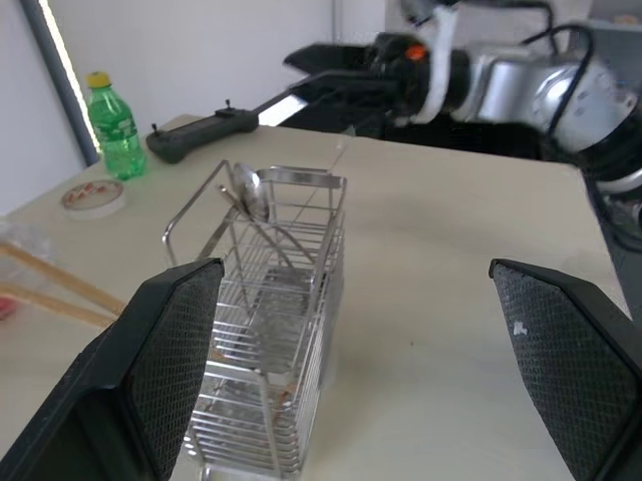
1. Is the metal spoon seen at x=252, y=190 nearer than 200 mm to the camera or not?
No
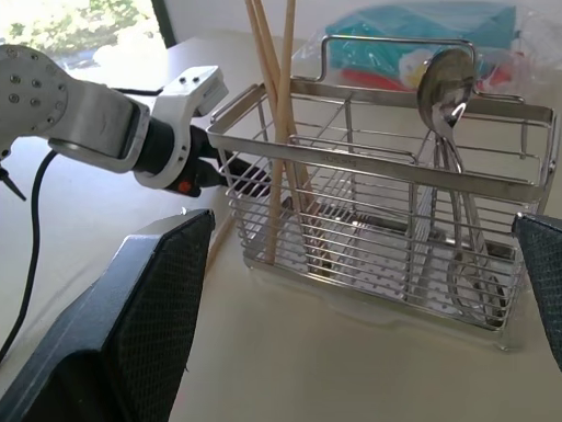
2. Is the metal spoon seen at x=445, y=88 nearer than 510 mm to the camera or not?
Yes
